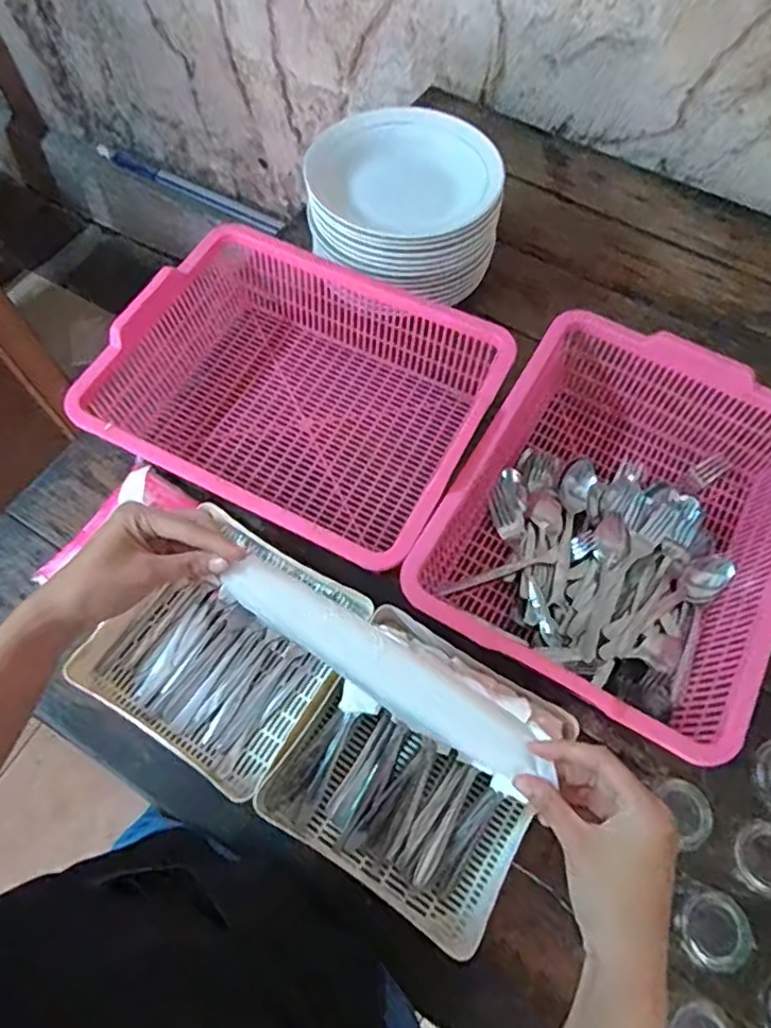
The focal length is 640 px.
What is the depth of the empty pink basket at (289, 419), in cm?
71.2
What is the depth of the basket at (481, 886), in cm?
56.4
